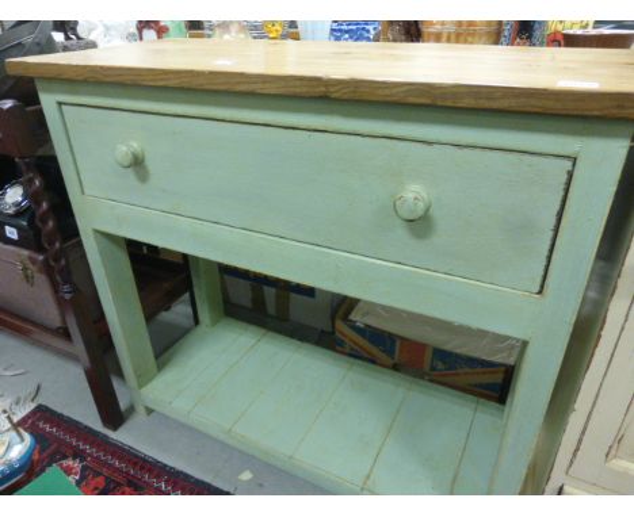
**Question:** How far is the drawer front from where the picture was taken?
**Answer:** 0.94 meters

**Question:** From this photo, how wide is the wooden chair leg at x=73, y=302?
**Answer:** 0.04 meters

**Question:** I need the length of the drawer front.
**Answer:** 0.74 meters

